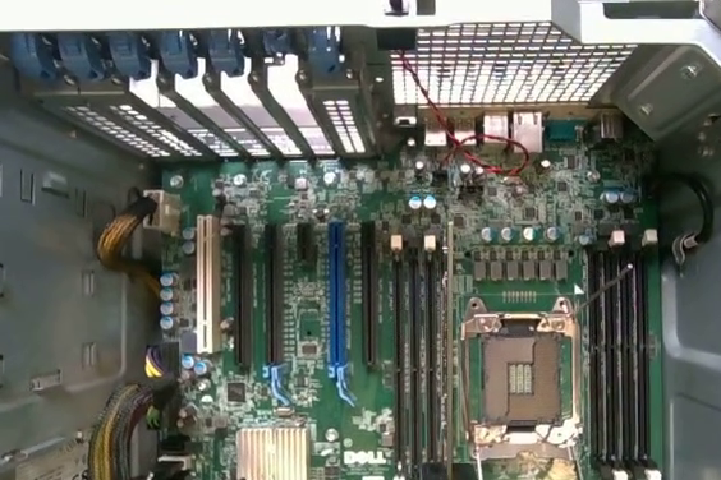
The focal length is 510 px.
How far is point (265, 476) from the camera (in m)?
0.32
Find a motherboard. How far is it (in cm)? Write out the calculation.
Pixel: (381, 318)
Opposite edges: (181, 362), (660, 327)
Apparent size = √((660 - 181)² + (362 - 327)²) = 480 px
Real size ≈ 30.7 cm
Distance = focal length · real size / apparent size = 510 · 30.7 / 480 = 32.6 cm
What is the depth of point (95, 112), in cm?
24.0
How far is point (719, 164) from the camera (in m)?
0.26
